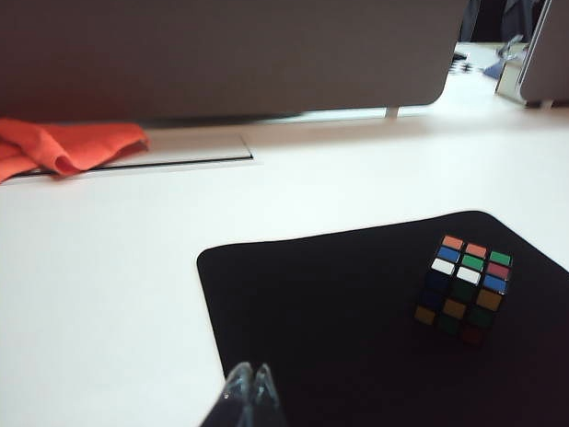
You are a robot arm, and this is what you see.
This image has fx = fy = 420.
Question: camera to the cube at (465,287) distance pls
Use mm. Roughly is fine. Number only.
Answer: 318

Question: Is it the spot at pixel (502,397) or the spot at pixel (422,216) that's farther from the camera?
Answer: spot at pixel (422,216)

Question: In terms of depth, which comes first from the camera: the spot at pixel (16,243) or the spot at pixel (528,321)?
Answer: spot at pixel (528,321)

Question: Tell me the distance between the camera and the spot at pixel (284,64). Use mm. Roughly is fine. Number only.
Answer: 685

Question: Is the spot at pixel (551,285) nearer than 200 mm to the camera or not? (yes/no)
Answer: No.

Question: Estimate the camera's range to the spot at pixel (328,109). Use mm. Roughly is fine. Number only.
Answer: 758

